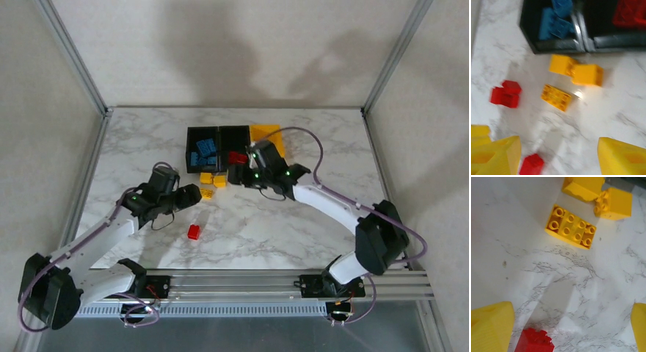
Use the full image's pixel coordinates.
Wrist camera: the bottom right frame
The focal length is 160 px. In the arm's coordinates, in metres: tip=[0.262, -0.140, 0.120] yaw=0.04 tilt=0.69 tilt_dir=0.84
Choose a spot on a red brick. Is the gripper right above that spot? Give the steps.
Red brick: at (534, 345)
Spot straight below the gripper: (528, 282)
Error right in the picture: about -0.001 m
Error up in the picture: about -0.061 m
Picture right, in the arm's axes = (cos(yaw), sin(yaw)) = (cos(0.04), sin(0.04)) = (0.999, 0.040)
Picture up, in the arm's axes = (-sin(yaw), cos(yaw)) = (-0.040, 0.999)
Move = error right * picture right + error up * picture up = -0.001 * (0.999, 0.040) + (-0.061) * (-0.040, 0.999) = (0.001, -0.061) m
New position = tip + move = (0.262, -0.140) + (0.001, -0.061) = (0.263, -0.201) m
Length of the move = sqrt(0.001^2 + (-0.061)^2) = 0.061 m
Lined up (within 0.02 m)? 0.061 >= 0.02, so no
